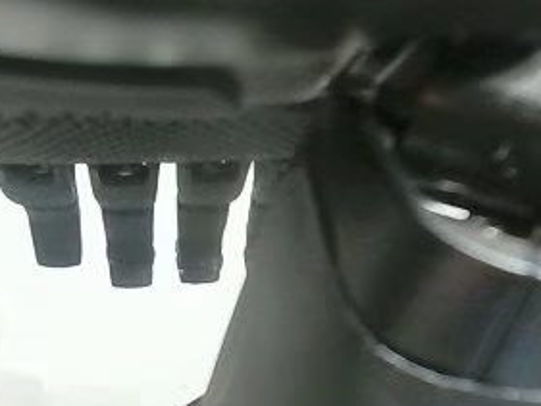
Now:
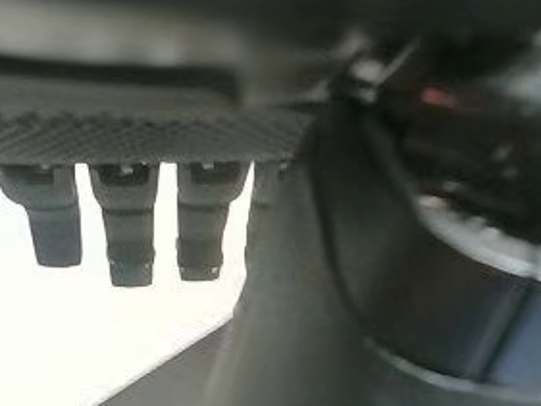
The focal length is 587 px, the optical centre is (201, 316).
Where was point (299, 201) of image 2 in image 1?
on the gripper
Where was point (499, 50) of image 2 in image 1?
on the gripper
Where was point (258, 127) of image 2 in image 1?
on the gripper
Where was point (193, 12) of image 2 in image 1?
on the gripper
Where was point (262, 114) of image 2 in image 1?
on the gripper
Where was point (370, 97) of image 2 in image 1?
on the gripper
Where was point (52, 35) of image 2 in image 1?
on the gripper
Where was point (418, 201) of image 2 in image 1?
on the gripper
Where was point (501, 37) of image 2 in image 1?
on the gripper
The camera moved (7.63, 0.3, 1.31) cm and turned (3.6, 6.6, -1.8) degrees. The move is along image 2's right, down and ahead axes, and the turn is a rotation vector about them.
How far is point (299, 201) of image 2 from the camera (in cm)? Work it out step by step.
Same point in image 1: it moves with the camera, so can't triangulate
Estimated depth: about 5.5 cm
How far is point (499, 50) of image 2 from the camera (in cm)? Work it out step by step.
Same point in image 1: it moves with the camera, so can't triangulate
Estimated depth: about 5.0 cm
